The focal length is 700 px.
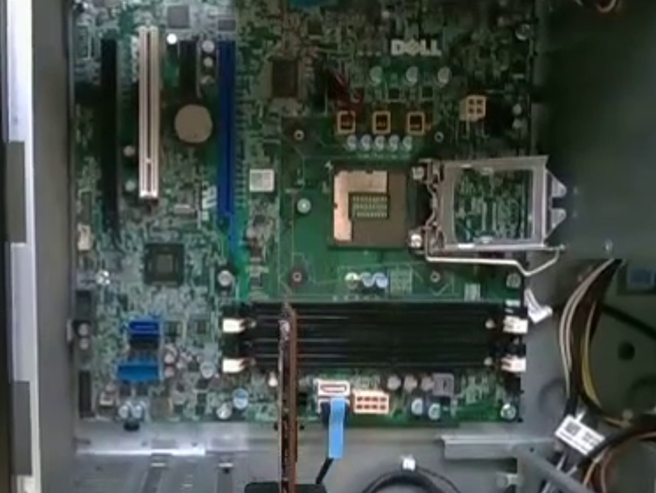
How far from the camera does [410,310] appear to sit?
1.243 ft

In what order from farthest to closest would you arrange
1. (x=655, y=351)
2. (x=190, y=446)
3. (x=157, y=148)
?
(x=655, y=351) → (x=190, y=446) → (x=157, y=148)

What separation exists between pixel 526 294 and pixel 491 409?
0.218ft

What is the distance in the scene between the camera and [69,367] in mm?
347

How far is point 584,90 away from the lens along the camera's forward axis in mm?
359

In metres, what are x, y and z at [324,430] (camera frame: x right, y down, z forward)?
(-0.002, 0.103, 0.384)

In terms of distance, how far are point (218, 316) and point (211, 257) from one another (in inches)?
1.23

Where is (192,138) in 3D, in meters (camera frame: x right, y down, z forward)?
(-0.071, -0.056, 0.362)

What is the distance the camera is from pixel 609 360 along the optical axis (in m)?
0.409

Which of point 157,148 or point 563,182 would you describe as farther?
point 563,182

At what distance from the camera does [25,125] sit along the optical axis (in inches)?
8.37

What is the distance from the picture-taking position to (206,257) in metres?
0.368

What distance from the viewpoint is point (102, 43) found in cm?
35.4

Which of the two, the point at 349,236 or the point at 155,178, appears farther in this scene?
the point at 349,236

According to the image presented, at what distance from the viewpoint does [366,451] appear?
395mm

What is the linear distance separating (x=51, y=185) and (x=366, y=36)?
17.9 cm

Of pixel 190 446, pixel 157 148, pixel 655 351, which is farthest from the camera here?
pixel 655 351

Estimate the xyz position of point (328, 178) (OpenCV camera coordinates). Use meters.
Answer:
(-0.001, -0.035, 0.378)

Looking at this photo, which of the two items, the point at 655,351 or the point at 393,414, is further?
the point at 655,351

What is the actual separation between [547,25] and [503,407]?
0.206 meters

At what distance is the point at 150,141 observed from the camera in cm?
35.1

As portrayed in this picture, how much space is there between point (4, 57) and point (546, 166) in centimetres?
28.2

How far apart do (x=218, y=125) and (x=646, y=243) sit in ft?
0.672
